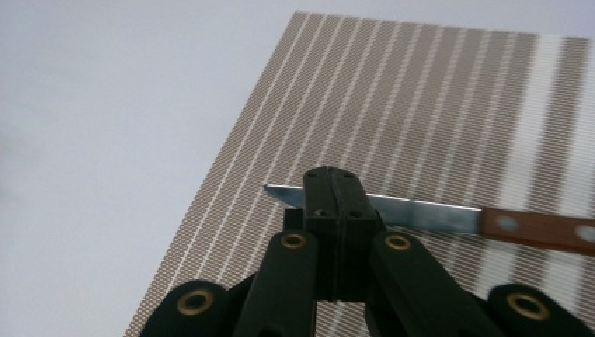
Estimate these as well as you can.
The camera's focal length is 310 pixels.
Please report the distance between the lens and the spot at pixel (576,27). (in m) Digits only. 0.164
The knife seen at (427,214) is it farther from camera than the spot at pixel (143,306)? Nope
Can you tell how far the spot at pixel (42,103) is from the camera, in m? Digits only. 0.261
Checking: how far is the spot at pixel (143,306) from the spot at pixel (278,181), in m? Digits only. 0.101
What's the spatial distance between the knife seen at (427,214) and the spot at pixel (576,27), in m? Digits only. 0.138
